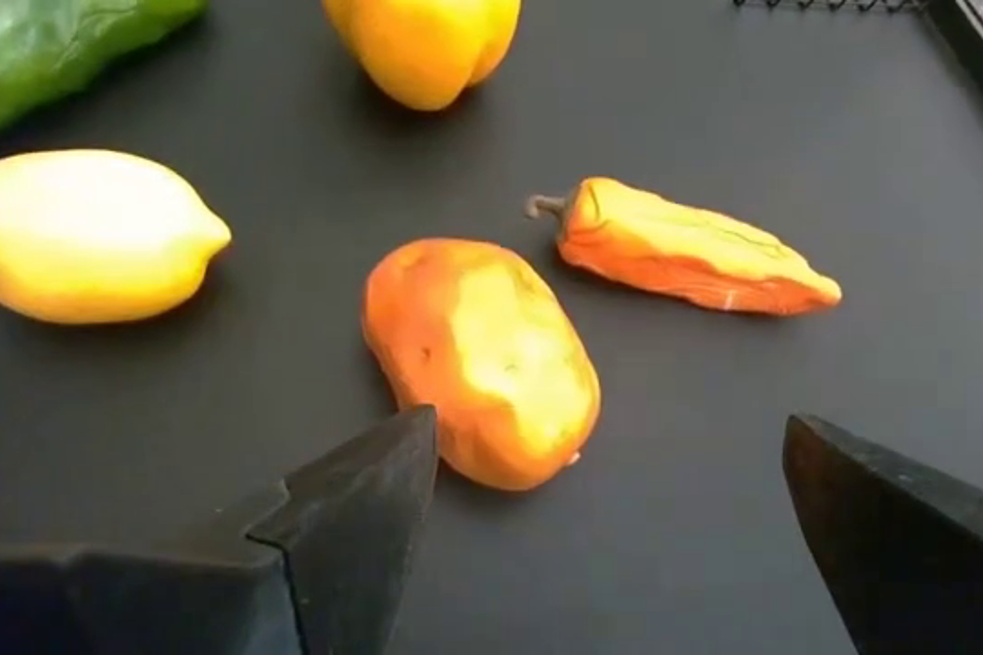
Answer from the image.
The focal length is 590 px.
Question: Relative to the gripper, how far over to the left or right is the green pepper at (51, 42) (centimeters)? Count right as positive.
Answer: -19.7

Question: What translation of the gripper, in its own frame, lands the fingertips on the long orange pepper at (665, 246) (centimeters)? Use signs: + is right and down and forward.
Answer: (3.0, -0.4, 13.7)

Question: Tell me whether the green pepper at (51, 42) is above or below the gripper axis in the wrist view, and how far. (Unit: centimeters) Count down as positive.
Answer: -7.8

Question: What's the along-axis gap between the gripper tips and the green pepper at (51, 42) (centimeters)?
Answer: 14.0

